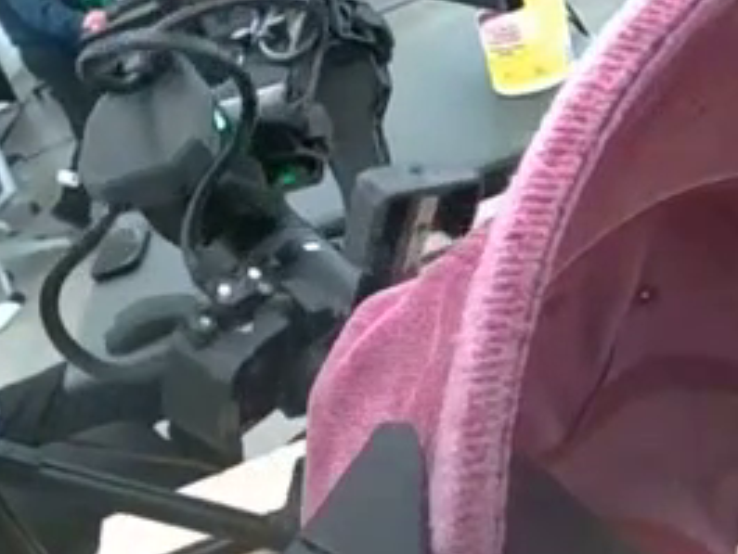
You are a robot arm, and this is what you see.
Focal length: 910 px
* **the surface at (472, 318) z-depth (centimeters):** 8
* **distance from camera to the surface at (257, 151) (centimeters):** 45
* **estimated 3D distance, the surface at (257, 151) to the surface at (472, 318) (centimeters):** 38
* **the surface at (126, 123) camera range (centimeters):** 40
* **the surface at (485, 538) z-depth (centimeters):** 8
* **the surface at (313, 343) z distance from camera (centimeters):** 40
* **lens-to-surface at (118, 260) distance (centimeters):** 133
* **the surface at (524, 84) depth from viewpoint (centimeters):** 114
